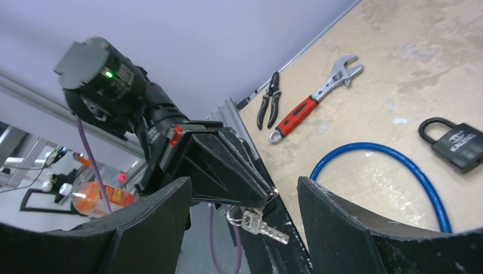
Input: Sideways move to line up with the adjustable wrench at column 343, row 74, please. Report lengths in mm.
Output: It comes to 205 millimeters right.
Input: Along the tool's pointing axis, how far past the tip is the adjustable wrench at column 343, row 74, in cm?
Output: About 37.0 centimeters.
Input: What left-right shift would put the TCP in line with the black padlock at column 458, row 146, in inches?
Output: That's 11.1 inches right.
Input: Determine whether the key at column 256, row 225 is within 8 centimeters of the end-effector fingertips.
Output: yes
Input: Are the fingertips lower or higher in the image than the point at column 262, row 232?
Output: In the image, the fingertips appear higher than the point at column 262, row 232.
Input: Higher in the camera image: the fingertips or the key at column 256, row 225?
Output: In the camera image, the fingertips appear higher than the key at column 256, row 225.
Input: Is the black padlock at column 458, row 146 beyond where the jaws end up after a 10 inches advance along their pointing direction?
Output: no
